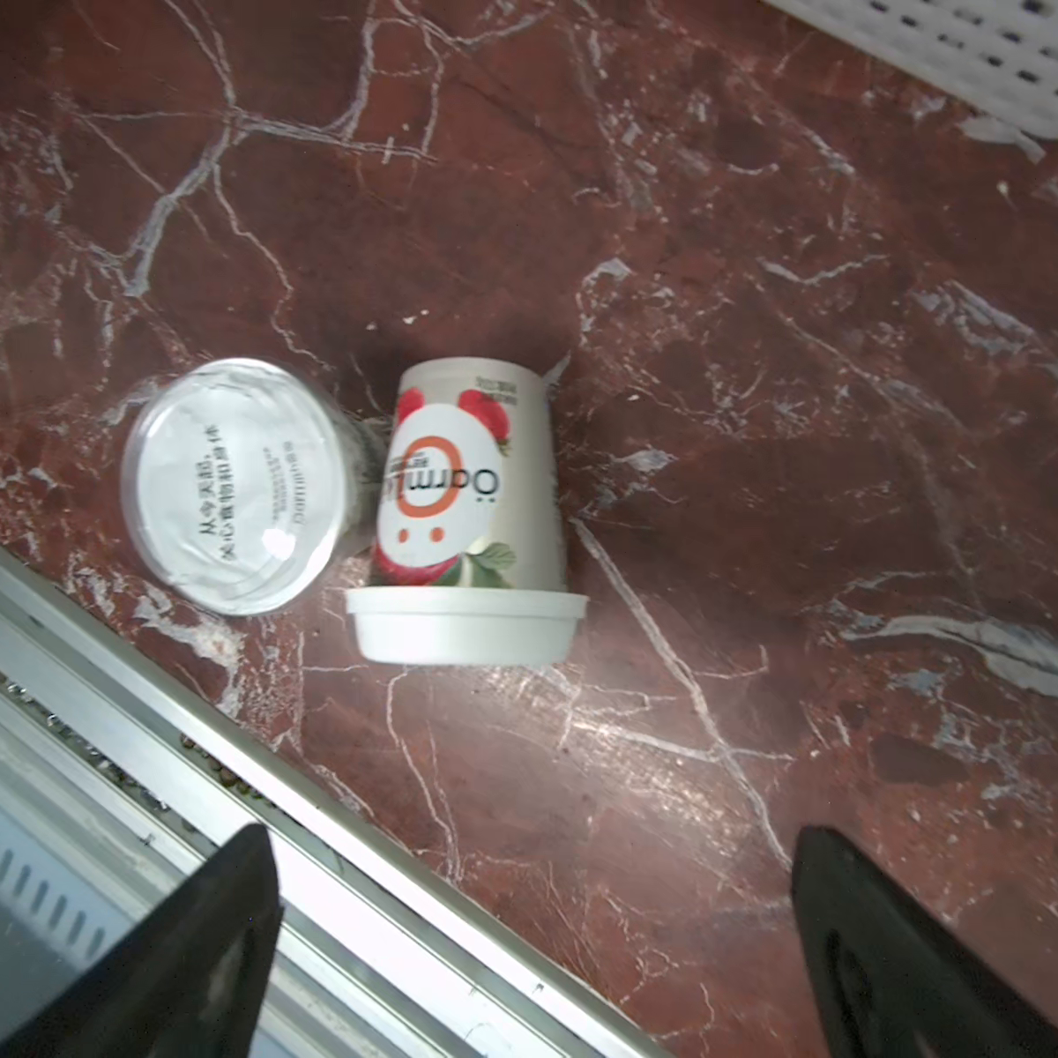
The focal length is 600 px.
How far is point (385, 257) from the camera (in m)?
0.226
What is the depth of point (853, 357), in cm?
19.6
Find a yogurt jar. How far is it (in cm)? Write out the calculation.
Position in the image: (248, 465)
Edge pixels: (142, 557), (341, 412)
Apparent size = √((341 - 142)² + (557 - 412)²) = 246 px
Physical size ≈ 7.6 cm
Depth = focal length · physical size / apparent size = 600 · 7.6 / 246 = 18.5 cm
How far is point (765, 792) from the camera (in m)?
0.207
